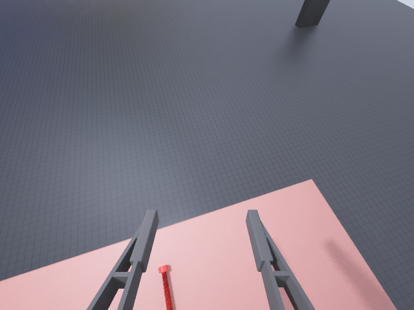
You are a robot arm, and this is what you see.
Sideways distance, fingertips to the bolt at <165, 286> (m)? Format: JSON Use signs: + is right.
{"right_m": -0.061}
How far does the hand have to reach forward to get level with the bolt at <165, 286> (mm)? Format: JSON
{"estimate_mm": 39}
